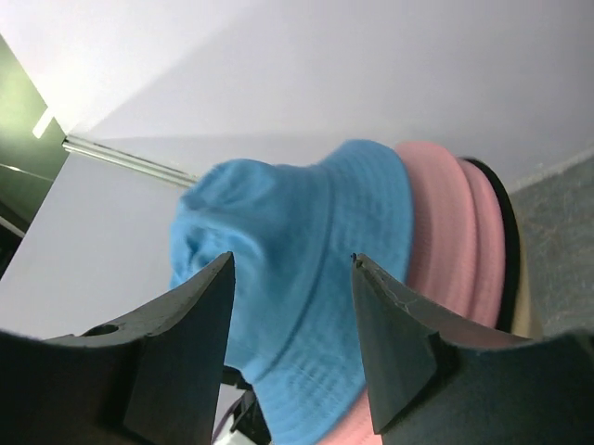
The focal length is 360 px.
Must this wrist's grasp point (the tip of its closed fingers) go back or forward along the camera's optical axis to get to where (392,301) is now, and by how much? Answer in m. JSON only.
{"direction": "back", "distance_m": 0.057}

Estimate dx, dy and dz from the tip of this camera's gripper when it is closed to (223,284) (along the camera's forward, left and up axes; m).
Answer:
(-0.027, 0.023, -0.004)

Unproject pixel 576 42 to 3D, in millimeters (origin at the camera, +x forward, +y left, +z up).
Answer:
(386, -300, 195)

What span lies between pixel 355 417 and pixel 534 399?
0.638ft

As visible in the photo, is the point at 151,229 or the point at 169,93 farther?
the point at 151,229

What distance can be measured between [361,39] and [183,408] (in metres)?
0.47

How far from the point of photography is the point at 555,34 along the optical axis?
384 mm

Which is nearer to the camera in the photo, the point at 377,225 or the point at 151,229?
the point at 377,225

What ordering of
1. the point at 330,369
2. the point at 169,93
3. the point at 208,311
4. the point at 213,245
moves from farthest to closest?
the point at 169,93 → the point at 213,245 → the point at 330,369 → the point at 208,311

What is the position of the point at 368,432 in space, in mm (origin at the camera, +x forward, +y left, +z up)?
(211, -42, -123)

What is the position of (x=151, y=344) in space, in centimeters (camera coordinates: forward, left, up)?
(6.2, 2.5, -2.1)

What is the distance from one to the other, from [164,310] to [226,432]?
1.656ft

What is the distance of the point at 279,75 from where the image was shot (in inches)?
21.33

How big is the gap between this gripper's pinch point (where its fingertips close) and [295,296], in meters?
0.07

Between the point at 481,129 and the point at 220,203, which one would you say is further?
the point at 481,129

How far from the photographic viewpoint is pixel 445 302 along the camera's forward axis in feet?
0.68

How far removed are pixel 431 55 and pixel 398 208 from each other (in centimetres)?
31.4

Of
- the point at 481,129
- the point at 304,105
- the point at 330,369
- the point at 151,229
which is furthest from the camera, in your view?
the point at 151,229

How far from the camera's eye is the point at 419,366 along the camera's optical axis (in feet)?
0.22

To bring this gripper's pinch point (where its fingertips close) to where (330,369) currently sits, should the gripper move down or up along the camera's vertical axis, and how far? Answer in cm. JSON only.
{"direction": "down", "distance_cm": 7.0}

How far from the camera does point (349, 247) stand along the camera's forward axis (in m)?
0.22

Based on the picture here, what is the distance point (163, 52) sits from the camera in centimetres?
56.5

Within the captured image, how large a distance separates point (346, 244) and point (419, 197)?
0.208 ft

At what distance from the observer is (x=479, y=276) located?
21.2cm

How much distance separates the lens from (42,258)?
868 mm

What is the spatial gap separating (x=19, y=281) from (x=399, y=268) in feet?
3.15

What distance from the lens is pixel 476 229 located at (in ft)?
0.73
